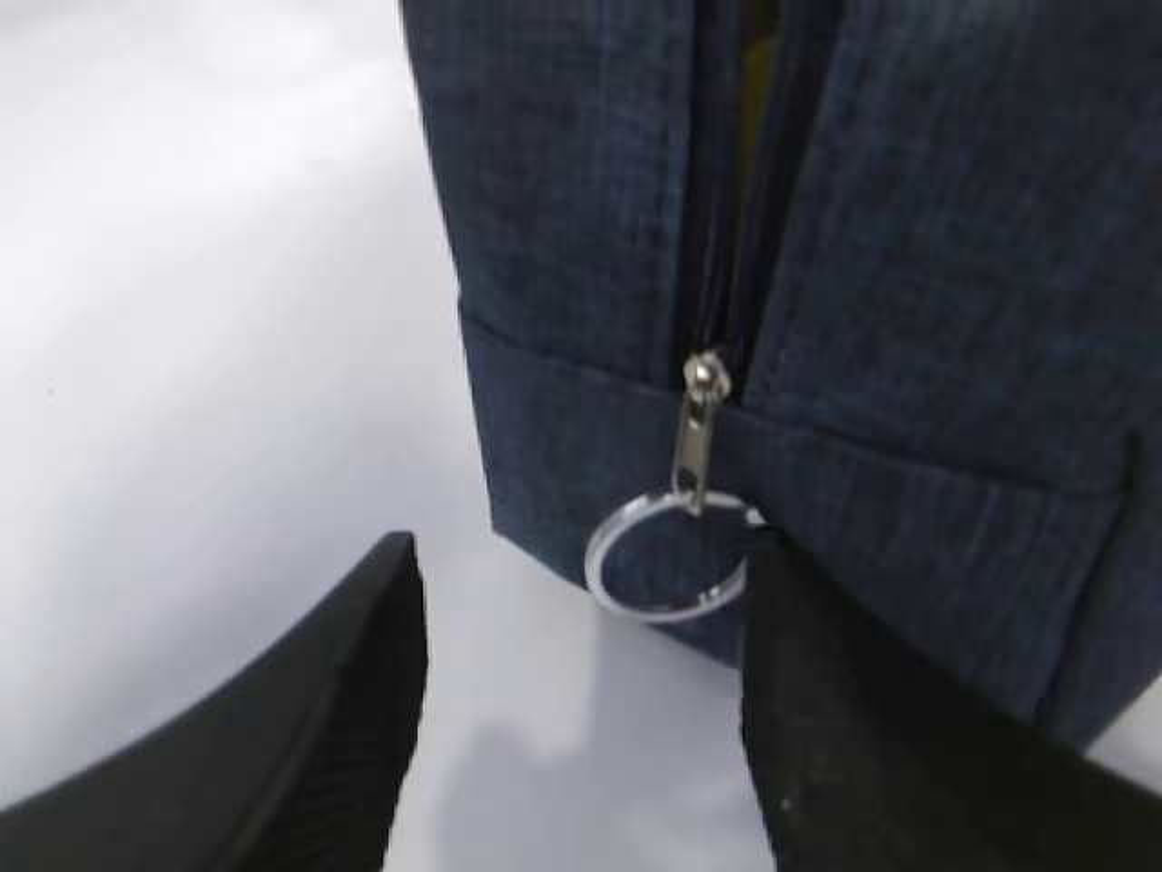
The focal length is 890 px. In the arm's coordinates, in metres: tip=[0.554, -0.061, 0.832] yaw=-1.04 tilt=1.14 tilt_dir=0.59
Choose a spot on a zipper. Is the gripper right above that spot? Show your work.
Zipper: pixel (727, 200)
Going straight down, the gripper lands at: (619, 773)
Offset right in the image ≈ 0.023 m
Offset up in the image ≈ 0.028 m
Image right, in the arm's axes = (cos(yaw), sin(yaw)) = (cos(-1.04), sin(-1.04)) = (0.506, -0.862)
Image up, in the arm's axes = (-sin(yaw), cos(yaw)) = (0.862, 0.506)
Move = offset right · image right + offset up · image up = 0.023 · (0.506, -0.862) + 0.028 · (0.862, 0.506) = (0.036, -0.006) m
Target = tip + move = (0.554, -0.061) + (0.036, -0.006) = (0.590, -0.067) m
Length of the move = √(0.036² + (-0.006)²) = 0.036 m
Lined up (within 0.02 m)? 0.036 ≥ 0.02, so no
